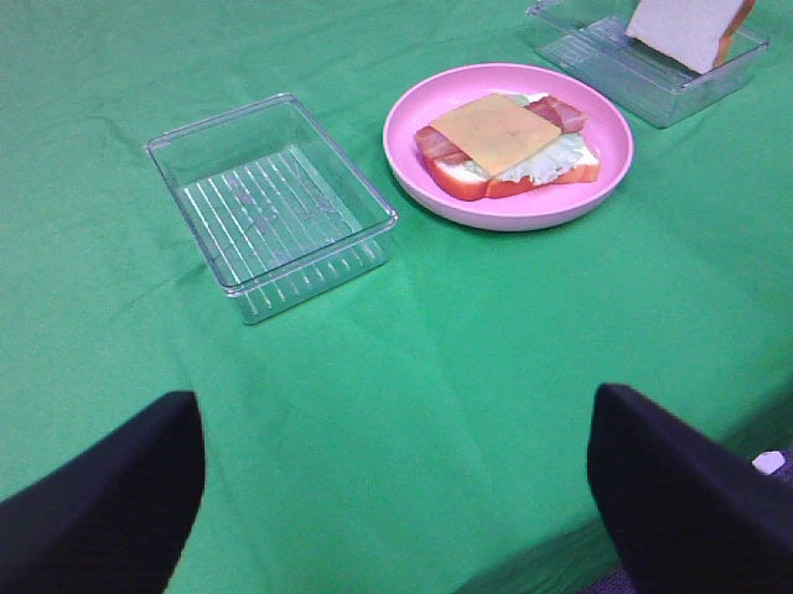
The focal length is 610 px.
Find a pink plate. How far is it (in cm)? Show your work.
Location: (552, 204)
Edge pixels: (384, 147), (632, 147)
Span in the image = 632 - 384 = 248 px
Real span ≈ 20.7 cm
Distance = focal length × real span / span in the image = 610 × 20.7 / 248 = 50.9 cm
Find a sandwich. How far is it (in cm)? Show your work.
Location: (502, 145)
Edge pixels: (421, 159), (580, 130)
Span in the image = √((580 - 421)² + (159 - 130)²) = 162 px
Real span ≈ 14.0 cm
Distance = focal length × real span / span in the image = 610 × 14.0 / 162 = 52.7 cm
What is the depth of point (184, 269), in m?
0.48
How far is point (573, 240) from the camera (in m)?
0.48
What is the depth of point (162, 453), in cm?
10.0
